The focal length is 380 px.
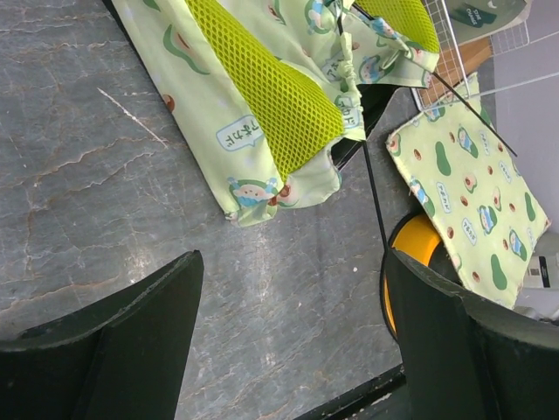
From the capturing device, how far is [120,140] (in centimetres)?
31.1

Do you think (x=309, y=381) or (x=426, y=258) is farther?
(x=426, y=258)

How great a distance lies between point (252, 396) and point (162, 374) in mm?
311

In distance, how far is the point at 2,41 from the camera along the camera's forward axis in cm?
26.6

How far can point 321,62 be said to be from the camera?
14.11 inches

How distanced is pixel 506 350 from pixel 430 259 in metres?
0.529

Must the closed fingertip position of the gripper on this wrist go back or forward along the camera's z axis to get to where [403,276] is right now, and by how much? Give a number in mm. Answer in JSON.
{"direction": "back", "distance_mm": 27}

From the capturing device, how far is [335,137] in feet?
1.063

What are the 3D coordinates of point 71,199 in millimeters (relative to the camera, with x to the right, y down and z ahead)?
(-155, -8, 288)

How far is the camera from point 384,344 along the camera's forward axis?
20.20 inches

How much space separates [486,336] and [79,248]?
11.50 inches

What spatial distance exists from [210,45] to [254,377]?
31.1cm

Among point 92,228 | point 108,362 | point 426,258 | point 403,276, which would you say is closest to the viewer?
point 108,362

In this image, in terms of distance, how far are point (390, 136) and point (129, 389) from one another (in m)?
0.483

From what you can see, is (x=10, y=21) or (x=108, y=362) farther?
(x=10, y=21)

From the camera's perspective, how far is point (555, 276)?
66.8 cm

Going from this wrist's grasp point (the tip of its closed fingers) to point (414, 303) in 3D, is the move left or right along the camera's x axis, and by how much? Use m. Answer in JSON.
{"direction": "right", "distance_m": 0.035}

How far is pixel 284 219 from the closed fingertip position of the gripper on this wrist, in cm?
26.3

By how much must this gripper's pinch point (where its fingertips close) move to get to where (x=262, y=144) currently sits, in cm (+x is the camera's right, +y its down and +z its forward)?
(-2.0, -7.6, 18.1)

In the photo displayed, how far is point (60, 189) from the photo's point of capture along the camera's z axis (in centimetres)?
28.4

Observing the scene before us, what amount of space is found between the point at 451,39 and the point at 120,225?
48.1 cm

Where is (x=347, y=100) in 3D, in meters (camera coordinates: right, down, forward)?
(0.063, -0.102, 0.349)

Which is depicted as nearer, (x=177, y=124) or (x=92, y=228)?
(x=92, y=228)

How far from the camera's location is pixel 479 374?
7.2cm

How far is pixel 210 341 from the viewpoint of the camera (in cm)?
35.5

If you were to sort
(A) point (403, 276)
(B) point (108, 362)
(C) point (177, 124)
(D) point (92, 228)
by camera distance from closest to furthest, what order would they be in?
1. (B) point (108, 362)
2. (A) point (403, 276)
3. (D) point (92, 228)
4. (C) point (177, 124)

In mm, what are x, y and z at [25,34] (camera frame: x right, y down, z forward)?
(-179, -124, 274)
